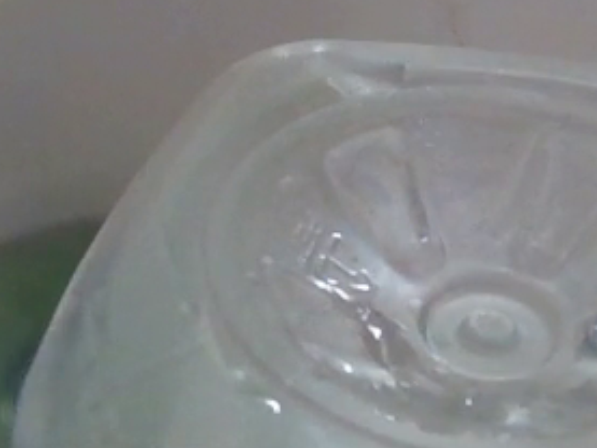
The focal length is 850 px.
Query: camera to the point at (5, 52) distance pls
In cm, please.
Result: 49.1 cm
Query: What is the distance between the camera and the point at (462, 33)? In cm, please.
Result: 28.9 cm
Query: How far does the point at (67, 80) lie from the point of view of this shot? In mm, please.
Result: 461 mm
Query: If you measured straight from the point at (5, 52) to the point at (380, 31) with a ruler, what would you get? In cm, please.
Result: 26.0 cm
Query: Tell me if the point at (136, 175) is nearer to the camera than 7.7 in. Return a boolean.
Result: False
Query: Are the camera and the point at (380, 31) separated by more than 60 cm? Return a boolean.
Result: False
